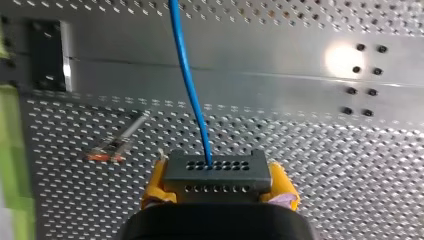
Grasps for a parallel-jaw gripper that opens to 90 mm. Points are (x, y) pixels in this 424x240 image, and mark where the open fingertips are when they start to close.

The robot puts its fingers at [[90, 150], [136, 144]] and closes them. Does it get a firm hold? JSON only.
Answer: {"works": true}

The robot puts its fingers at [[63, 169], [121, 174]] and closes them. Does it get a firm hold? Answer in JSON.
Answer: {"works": false, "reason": "misses"}

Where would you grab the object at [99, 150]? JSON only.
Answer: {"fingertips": [[109, 128], [116, 166]]}

